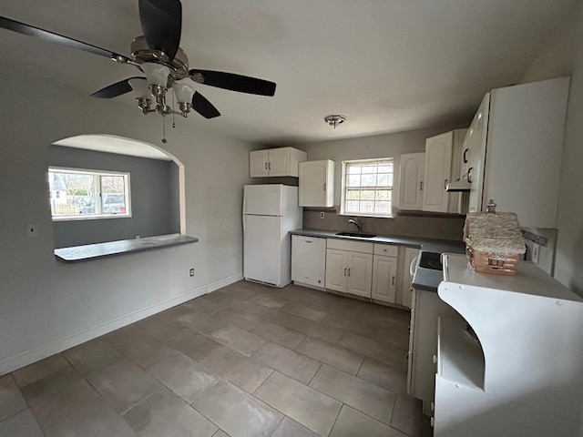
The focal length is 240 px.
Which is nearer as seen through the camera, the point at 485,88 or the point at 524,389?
the point at 524,389

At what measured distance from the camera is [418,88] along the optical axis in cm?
213

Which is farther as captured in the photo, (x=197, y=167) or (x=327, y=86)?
(x=197, y=167)

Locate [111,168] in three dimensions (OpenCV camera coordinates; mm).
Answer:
(-3938, -1087, 5340)

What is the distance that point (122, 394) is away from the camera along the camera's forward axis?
176 centimetres

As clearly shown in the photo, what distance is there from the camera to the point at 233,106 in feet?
8.54

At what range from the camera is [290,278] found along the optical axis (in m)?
4.05

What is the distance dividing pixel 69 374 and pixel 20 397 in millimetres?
268

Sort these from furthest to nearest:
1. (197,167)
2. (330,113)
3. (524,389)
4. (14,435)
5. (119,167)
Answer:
(119,167) > (197,167) > (330,113) > (14,435) > (524,389)

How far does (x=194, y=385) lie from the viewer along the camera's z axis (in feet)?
6.09

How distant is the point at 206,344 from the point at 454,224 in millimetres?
3302

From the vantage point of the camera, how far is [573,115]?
45.0 inches

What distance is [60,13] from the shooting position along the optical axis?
1301mm

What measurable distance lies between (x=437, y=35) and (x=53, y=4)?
2073 mm

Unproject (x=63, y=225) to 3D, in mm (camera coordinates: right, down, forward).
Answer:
(-4429, 133, 4734)

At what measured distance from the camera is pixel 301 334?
2.55m

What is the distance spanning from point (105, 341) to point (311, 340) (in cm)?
203

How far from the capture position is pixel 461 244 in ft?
9.89

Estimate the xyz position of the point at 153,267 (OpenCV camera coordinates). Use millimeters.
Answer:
(-1694, 598, 2994)

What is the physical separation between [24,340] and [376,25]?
11.5 ft

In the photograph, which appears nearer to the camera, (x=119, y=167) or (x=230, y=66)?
(x=230, y=66)

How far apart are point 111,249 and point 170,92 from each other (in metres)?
1.72

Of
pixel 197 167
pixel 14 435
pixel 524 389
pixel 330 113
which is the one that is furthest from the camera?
pixel 197 167
